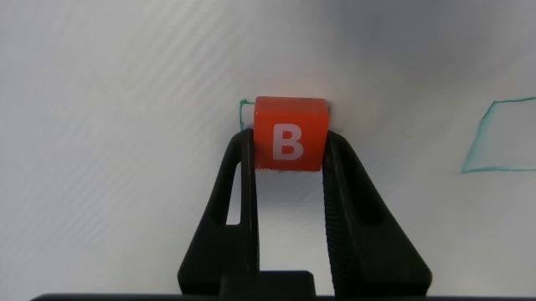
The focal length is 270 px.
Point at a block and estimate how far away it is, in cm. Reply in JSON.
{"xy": [291, 124], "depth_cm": 10.9}
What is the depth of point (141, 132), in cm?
13.0
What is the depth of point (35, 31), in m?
0.11
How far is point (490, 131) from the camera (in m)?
0.12
